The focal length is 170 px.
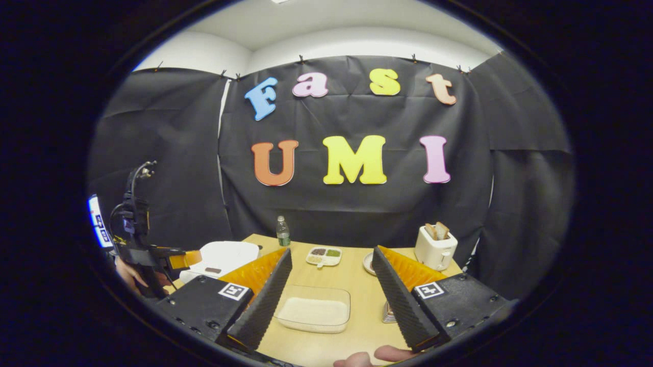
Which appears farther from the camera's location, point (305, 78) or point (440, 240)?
point (305, 78)

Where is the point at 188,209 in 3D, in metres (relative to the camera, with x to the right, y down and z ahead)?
(-1.040, 0.194, 0.876)

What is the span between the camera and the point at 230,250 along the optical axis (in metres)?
0.442

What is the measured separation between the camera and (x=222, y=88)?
2.882ft

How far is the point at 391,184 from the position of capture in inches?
33.97

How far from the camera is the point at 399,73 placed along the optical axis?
31.48 inches

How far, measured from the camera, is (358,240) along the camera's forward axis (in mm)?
911

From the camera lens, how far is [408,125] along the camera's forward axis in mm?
819

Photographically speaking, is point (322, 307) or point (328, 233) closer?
point (322, 307)

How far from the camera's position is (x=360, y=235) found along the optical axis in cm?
90.7

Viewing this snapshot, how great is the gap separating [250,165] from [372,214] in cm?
82.4

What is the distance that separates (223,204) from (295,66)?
1268 mm

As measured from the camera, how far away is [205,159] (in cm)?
89.9

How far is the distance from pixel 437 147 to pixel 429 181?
23.7cm

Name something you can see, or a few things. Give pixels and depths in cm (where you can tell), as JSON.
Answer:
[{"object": "chopstick holder", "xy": [388, 313]}, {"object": "rice cooker", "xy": [220, 256], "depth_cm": 39.1}, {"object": "wooden table", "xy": [352, 278], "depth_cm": 54.9}]

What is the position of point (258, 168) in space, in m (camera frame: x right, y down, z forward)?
(-0.436, -0.128, 0.961)

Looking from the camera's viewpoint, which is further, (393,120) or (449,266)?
(393,120)

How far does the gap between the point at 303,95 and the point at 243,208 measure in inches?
37.46
